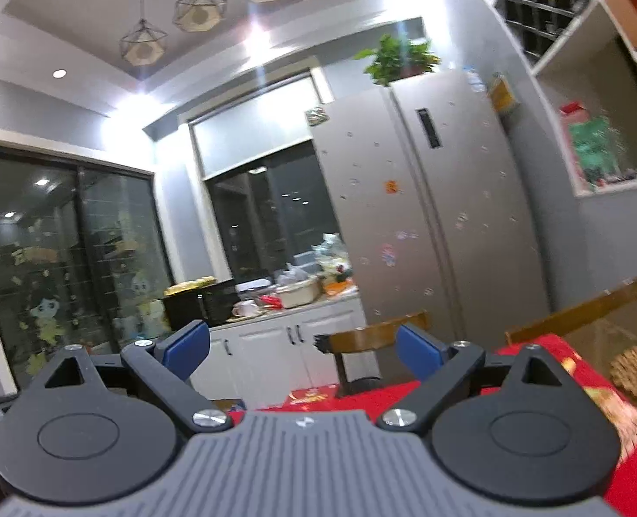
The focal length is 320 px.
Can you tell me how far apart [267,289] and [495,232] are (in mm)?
1548

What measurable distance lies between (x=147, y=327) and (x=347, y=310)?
56.13 inches

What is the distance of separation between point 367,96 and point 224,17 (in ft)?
4.02

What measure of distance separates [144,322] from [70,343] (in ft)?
2.28

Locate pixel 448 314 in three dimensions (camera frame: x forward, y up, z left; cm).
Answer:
(141.9, -26.6, -60.7)

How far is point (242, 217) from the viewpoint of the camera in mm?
2509

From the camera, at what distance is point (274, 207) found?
2.44 m

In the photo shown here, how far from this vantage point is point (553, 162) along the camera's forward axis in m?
1.07

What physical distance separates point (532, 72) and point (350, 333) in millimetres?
1317

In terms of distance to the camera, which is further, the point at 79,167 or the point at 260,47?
the point at 260,47

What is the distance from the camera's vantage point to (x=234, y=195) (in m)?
2.50

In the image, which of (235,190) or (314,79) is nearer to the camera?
(314,79)

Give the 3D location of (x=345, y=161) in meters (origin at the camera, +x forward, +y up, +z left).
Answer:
(1.467, 0.453, -0.127)

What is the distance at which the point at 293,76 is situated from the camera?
225.0 centimetres

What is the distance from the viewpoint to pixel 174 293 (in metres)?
2.12

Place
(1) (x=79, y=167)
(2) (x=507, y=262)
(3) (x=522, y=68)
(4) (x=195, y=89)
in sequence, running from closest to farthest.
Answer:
(3) (x=522, y=68) < (2) (x=507, y=262) < (1) (x=79, y=167) < (4) (x=195, y=89)

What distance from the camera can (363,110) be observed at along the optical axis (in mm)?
1434

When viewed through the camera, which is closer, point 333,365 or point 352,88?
point 333,365

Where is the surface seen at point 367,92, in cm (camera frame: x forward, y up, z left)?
(142.4, 80.2, -24.7)

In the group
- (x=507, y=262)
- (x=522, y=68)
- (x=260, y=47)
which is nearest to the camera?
(x=522, y=68)

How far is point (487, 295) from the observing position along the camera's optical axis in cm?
137.2

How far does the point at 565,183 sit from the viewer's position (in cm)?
103.7

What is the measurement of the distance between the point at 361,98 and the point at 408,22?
1185 millimetres
